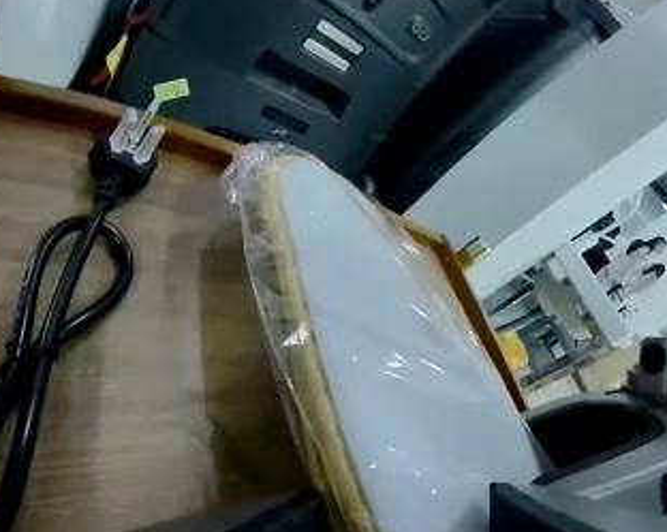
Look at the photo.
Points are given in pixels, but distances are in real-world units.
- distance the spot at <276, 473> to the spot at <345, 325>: 7.1 centimetres.
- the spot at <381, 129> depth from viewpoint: 77.0 centimetres.
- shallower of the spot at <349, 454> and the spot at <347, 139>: The spot at <349, 454>.
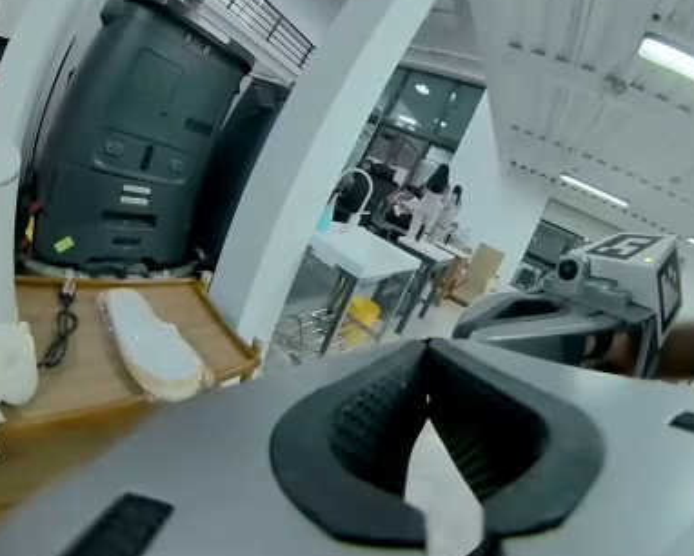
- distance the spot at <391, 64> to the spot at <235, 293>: 109.4 centimetres.
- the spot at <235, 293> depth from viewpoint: 110.3 centimetres.
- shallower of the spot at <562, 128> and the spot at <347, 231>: The spot at <347, 231>.
